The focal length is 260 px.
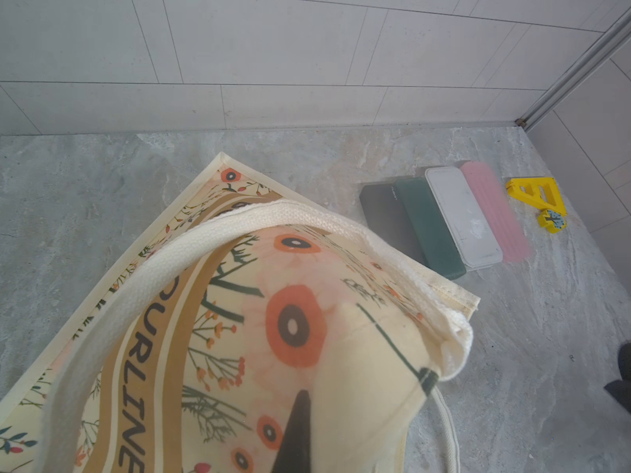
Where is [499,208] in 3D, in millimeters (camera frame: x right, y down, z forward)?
(391, -55, 563)

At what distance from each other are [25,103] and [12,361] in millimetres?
347

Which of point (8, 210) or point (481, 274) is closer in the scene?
point (8, 210)

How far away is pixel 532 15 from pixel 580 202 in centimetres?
41.4

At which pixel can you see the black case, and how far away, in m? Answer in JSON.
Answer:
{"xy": [387, 212], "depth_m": 0.498}

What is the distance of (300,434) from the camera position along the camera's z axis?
73mm

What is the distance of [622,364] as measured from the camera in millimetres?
468

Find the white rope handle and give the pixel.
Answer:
(201, 241)

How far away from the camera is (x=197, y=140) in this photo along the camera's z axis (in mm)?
484

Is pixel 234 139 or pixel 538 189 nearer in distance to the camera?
pixel 234 139

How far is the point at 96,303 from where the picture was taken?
341 mm

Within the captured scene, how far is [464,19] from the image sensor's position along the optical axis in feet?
1.54

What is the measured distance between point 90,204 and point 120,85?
178 millimetres

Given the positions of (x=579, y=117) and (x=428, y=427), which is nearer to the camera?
(x=428, y=427)

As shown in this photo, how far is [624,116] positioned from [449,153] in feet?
1.15

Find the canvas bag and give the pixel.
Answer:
(294, 328)

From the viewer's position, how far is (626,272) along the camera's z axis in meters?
0.58

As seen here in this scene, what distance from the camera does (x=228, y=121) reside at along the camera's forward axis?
1.689ft

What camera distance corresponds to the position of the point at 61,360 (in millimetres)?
305

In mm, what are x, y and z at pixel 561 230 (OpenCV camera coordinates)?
(543, -11, 581)
